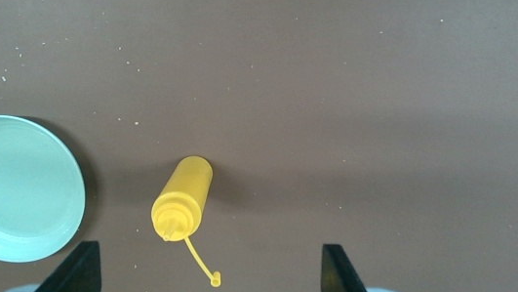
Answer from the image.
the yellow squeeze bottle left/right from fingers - left 4.1 centimeters
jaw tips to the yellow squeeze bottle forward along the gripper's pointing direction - 17.1 centimeters
